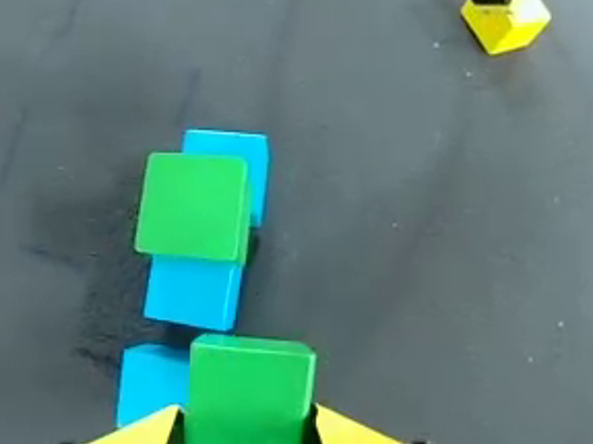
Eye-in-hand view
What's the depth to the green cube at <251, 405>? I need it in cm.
Roughly 9.8 cm
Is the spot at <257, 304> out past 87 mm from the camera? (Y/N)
Y
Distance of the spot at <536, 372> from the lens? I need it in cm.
Roughly 17.6 cm
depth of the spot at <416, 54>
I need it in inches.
Roughly 8.0 in
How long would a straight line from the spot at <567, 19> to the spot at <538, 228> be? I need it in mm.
Roughly 146 mm
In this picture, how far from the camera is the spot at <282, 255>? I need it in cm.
Roughly 18.1 cm
